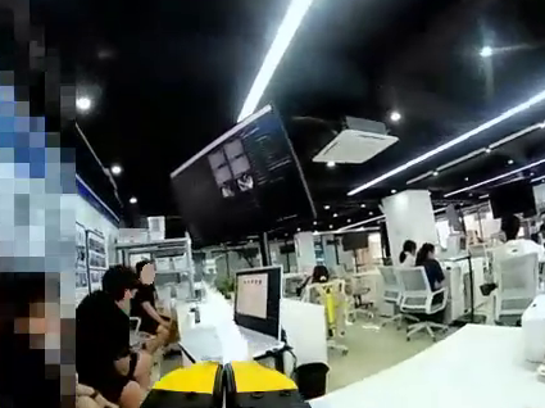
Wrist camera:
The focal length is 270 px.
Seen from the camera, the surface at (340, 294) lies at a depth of 2.65 m.
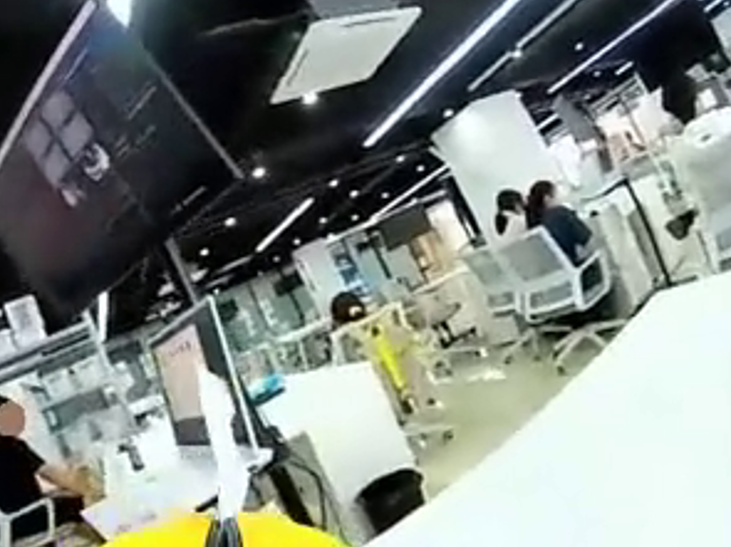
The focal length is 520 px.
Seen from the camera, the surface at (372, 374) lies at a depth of 2.16 m.
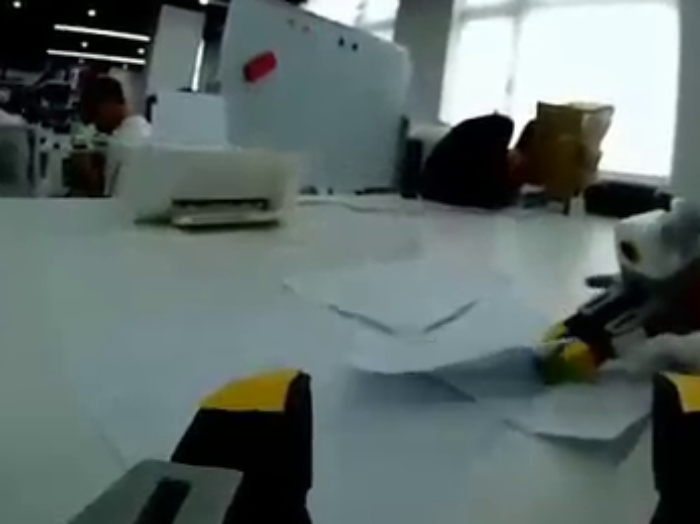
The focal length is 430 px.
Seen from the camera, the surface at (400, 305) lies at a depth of 0.51 m.
